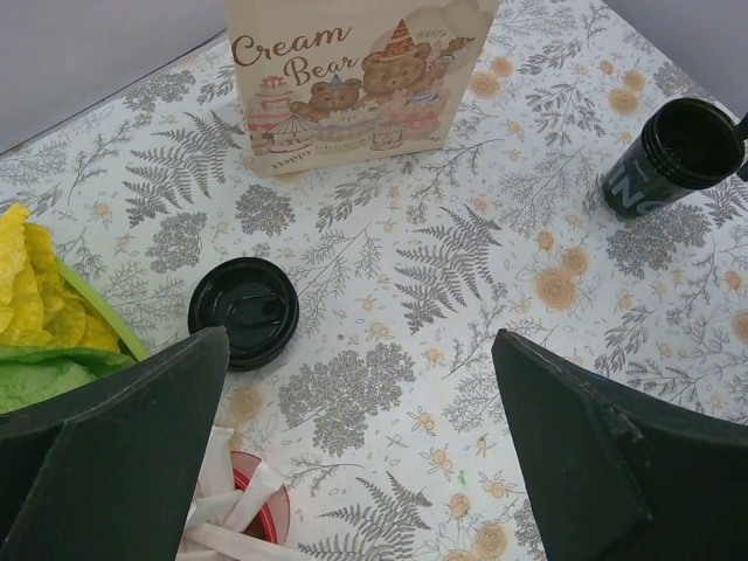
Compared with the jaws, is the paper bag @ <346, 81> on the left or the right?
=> left
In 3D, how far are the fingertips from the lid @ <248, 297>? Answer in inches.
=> 10.7
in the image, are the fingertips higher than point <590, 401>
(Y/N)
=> Y
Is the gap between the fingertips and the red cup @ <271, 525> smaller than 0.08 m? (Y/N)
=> N
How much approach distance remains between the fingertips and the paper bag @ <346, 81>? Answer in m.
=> 0.281
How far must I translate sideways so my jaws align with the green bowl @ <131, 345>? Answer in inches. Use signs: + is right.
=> -6.9
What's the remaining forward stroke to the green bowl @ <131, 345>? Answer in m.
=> 0.102
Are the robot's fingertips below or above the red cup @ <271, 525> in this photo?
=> above
